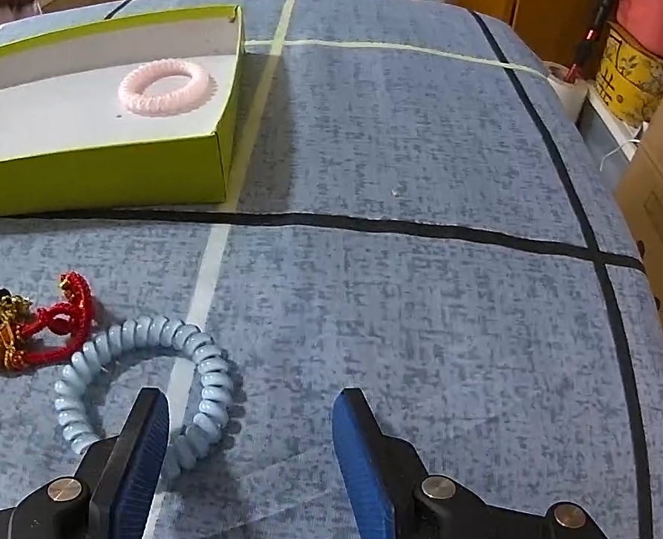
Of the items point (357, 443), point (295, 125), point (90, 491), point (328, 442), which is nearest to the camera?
point (90, 491)

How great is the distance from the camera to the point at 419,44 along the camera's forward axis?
0.28 metres

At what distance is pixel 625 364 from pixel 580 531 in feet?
0.33

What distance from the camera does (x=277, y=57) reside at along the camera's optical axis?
26.2 cm

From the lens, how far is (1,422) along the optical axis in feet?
0.37

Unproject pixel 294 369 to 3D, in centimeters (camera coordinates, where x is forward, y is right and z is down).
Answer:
(13.5, -1.1, 3.0)

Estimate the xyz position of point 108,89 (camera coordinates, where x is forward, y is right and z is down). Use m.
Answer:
(0.233, -0.127, -0.109)

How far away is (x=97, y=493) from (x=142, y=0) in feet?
1.37

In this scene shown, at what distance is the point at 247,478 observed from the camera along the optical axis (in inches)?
4.45

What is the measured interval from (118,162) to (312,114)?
10.3 centimetres

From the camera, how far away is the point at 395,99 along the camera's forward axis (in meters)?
0.23

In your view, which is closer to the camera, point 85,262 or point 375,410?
point 375,410

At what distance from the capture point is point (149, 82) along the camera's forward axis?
233mm

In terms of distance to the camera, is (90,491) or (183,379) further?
(183,379)

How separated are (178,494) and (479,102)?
0.789 ft

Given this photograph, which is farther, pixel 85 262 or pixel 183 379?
pixel 85 262

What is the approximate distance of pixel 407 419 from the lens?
0.13 metres

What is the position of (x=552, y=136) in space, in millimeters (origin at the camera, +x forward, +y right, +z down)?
(225, 124, -72)

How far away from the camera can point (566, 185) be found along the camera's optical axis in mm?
199

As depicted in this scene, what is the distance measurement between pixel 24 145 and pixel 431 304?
8.53 inches

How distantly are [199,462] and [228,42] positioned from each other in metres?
0.24

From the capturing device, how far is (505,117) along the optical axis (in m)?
0.23

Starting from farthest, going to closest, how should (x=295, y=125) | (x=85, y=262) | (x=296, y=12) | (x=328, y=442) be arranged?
(x=296, y=12) > (x=295, y=125) > (x=85, y=262) > (x=328, y=442)
